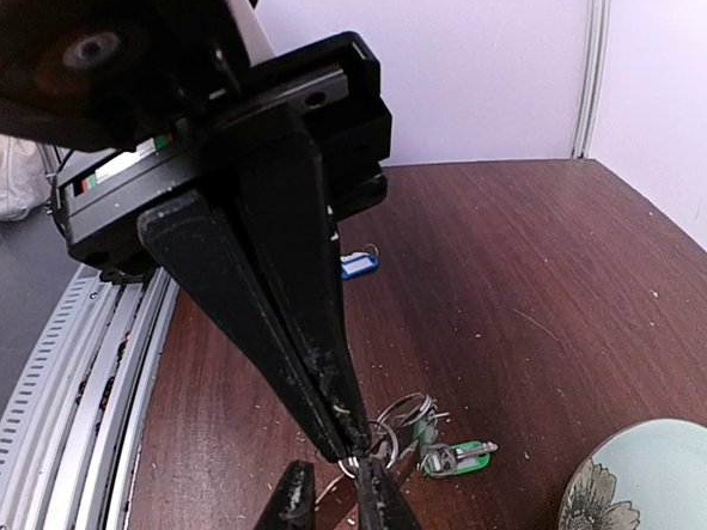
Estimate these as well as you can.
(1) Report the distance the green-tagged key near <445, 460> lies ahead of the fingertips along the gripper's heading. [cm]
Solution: 11.0 cm
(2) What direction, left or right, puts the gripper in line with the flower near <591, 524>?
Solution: right
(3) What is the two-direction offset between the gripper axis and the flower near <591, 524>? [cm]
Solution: right: 16.6 cm, then down: 14.2 cm
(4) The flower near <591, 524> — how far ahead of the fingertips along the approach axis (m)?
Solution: 0.039 m
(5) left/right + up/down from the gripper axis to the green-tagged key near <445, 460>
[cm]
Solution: right: 7.8 cm, then down: 13.7 cm
